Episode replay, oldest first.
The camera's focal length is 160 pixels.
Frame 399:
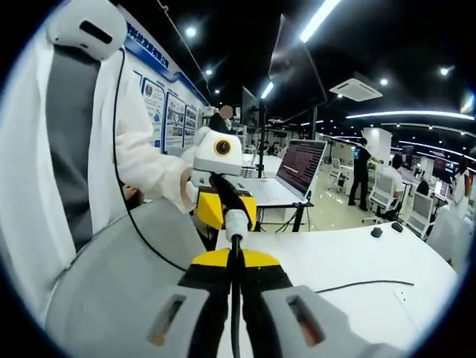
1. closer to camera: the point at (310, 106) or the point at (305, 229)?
The point at (310, 106)
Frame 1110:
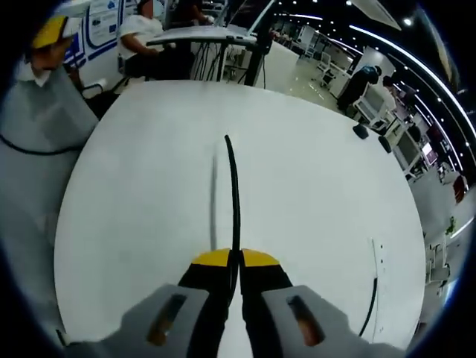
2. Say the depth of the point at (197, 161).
22.6 centimetres
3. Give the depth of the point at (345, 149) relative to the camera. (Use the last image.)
34.9 centimetres
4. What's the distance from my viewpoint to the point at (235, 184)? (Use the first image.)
22.7 centimetres
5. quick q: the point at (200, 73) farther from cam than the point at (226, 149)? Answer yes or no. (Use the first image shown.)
Yes
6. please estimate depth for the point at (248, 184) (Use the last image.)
22.4 centimetres
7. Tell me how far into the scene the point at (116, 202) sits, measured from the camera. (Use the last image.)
16.3 centimetres
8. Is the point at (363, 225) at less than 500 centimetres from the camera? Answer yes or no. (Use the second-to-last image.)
Yes
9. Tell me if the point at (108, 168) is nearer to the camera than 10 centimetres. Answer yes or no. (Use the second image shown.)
No
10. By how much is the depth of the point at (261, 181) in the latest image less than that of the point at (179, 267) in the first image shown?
6.8 centimetres
